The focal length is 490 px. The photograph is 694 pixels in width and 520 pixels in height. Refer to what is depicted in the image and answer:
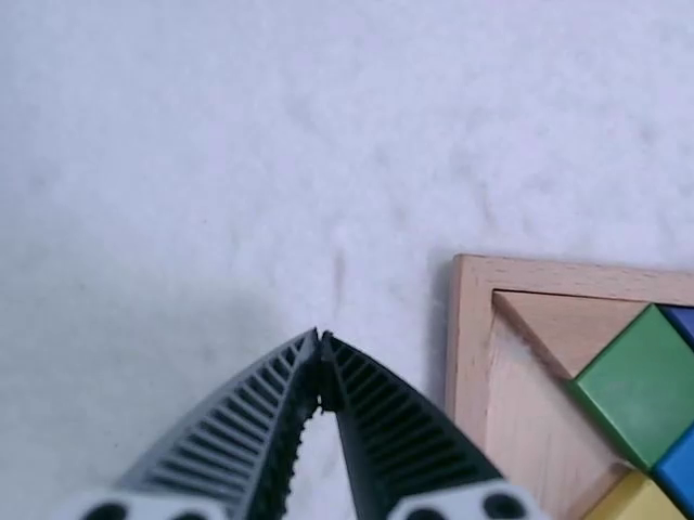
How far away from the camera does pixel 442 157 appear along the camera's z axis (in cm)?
15.2

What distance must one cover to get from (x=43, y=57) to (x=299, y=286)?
0.322 feet

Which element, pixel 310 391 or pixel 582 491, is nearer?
pixel 310 391

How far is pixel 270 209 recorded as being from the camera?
144 millimetres

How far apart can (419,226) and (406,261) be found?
0.037ft

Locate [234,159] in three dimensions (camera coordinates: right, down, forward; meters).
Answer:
(-0.033, -0.030, 0.144)

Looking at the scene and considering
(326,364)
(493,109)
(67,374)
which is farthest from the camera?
(493,109)

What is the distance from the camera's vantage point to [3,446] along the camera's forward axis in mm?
131

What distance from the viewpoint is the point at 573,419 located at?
0.147m

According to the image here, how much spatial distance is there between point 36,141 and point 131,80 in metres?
0.031

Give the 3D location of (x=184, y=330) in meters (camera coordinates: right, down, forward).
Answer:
(-0.046, 0.020, 0.139)

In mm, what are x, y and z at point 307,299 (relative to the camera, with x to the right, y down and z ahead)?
(-12, 11, 143)

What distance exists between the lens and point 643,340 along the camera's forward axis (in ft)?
0.468

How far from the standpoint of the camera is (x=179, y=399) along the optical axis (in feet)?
0.450

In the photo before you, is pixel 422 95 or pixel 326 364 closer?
pixel 326 364

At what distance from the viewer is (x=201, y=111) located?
0.144 metres

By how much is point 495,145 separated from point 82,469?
151 millimetres

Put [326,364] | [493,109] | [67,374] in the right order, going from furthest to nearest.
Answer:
[493,109]
[67,374]
[326,364]

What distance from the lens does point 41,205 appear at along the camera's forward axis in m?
0.137

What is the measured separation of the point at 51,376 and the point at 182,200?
59mm

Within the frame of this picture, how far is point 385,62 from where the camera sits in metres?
0.152

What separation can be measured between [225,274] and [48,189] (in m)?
0.054

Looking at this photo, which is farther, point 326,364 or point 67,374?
point 67,374
